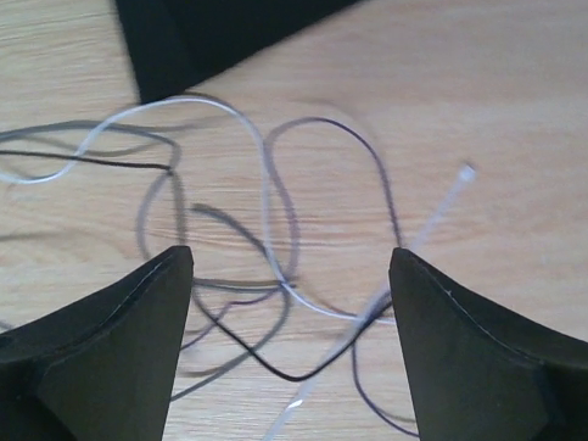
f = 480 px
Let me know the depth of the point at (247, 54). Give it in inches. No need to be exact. 11 in or so.
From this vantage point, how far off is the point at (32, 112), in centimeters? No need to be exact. That's 30 cm.
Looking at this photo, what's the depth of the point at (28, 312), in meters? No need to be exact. The camera is 0.30 m from the point at (28, 312).
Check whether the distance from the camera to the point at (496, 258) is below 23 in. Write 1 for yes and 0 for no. 1
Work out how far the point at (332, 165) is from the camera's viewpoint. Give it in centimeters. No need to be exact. Maybe 28 cm.
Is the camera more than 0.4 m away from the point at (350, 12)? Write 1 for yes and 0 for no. 0
